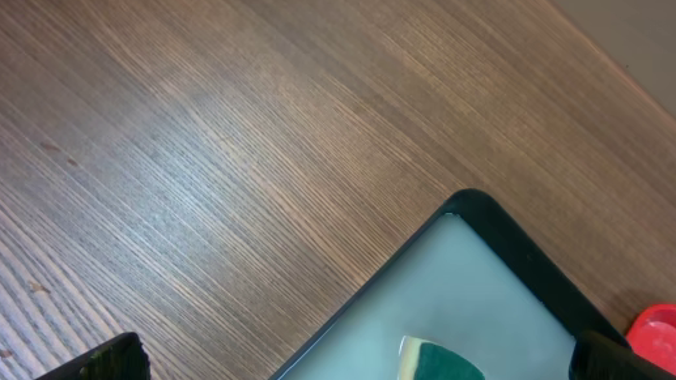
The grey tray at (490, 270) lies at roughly 330 millimeters from the camera.
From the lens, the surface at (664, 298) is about 362 millimeters away.
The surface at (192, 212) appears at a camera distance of 302 millimeters.
